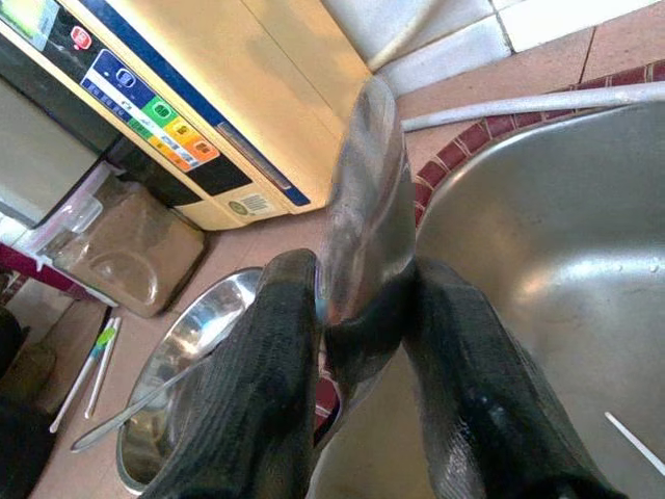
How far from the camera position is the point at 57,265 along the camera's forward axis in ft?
1.362

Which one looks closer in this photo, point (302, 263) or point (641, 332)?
point (302, 263)

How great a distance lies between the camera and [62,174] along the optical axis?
0.411 m

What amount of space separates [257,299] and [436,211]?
243mm

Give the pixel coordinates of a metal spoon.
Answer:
[358,209]

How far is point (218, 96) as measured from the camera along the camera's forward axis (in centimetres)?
26.8

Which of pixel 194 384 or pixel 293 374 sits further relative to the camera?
pixel 194 384

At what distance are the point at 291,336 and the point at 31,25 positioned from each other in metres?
0.331

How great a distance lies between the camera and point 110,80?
0.293 m

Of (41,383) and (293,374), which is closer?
(293,374)

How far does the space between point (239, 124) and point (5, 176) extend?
0.260 m

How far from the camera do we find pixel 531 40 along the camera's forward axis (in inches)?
12.15

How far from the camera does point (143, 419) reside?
0.305 metres

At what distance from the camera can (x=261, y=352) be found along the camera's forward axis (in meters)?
0.061

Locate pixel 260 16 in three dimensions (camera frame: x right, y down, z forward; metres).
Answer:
(-0.049, -0.158, 0.288)

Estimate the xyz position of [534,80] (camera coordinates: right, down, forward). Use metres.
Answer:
(0.142, -0.113, 0.287)

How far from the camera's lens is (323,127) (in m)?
0.316

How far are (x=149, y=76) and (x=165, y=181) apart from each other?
5.61 inches
